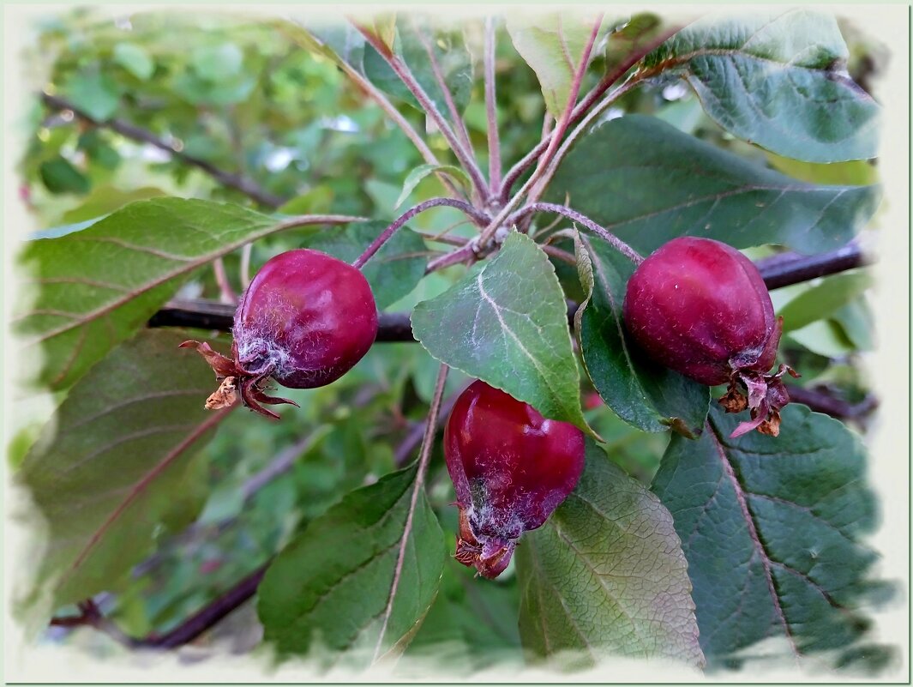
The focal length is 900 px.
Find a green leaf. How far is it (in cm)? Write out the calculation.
Location: (701, 192)
Opposite edges: (561, 167), (866, 222)
Size in pixels = sqrt((866 - 561)^2 + (222 - 167)^2) = 310 px
Real size: about 5.6 cm
Depth = focal length * real size / size in pixels = 900 * 5.6 / 310 = 16.3 cm
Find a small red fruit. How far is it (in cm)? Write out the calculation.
Location: (711, 324)
Opposite edges: (655, 251), (778, 430)
Size in pixels = sqrt((778 - 655)^2 + (430 - 251)^2) = 217 px
Real size: about 2.9 cm
Depth = focal length * real size / size in pixels = 900 * 2.9 / 217 = 12.0 cm
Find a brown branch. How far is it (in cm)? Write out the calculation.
Location: (400, 323)
Opposite edges: (148, 323), (871, 263)
Size in pixels = sqrt((871 - 148)^2 + (323 - 263)^2) = 725 px
Real size: about 14.0 cm
Depth = focal length * real size / size in pixels = 900 * 14.0 / 725 = 17.4 cm
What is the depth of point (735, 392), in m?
0.124
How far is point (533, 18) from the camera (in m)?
0.141
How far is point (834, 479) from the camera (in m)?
0.145
